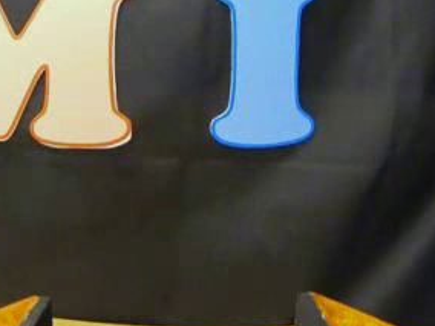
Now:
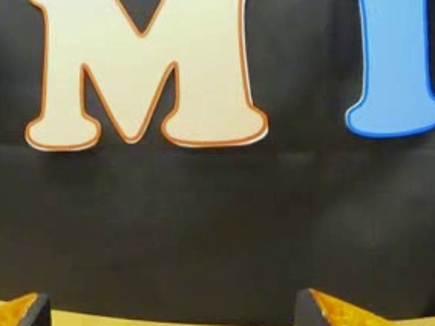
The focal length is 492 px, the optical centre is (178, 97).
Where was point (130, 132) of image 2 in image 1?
[1, 130]
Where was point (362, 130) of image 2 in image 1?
[226, 140]
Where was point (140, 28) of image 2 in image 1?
[16, 30]
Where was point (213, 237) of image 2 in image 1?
[77, 237]
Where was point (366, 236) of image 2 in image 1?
[229, 242]
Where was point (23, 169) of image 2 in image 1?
out of view
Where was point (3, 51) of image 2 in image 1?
out of view
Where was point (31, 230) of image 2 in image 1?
out of view
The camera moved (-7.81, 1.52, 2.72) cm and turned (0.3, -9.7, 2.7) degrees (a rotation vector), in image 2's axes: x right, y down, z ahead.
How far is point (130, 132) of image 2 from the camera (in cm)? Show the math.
In image 1: (1, 130)
Lens distortion: too large to triangulate
Depth by eye ≈ 77.2 cm
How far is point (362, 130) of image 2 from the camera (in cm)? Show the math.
In image 1: (226, 140)
Lens distortion: too large to triangulate
Depth by eye ≈ 73.3 cm
